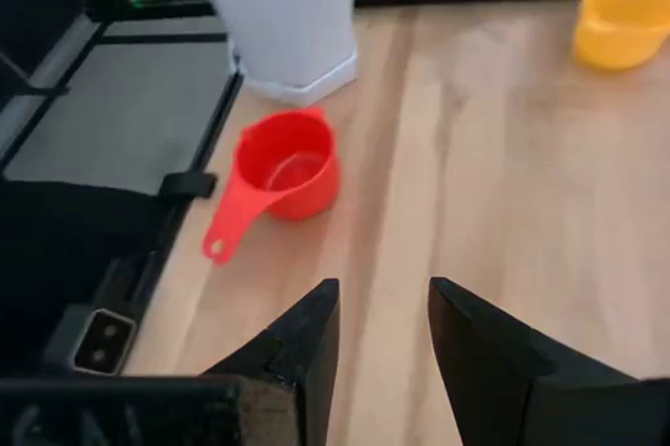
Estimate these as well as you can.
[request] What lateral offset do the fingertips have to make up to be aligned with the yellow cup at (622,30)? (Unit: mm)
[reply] right: 215 mm
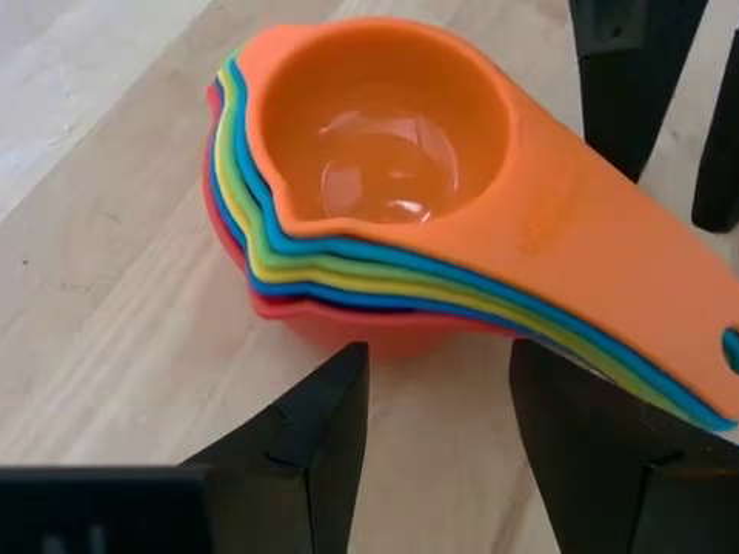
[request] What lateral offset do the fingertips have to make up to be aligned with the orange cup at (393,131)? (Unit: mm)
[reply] left: 11 mm
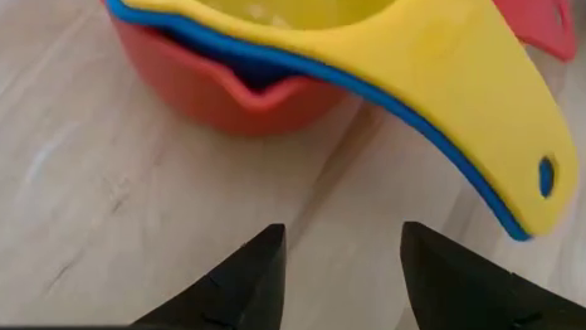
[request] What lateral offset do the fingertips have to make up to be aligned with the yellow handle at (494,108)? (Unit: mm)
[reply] right: 31 mm
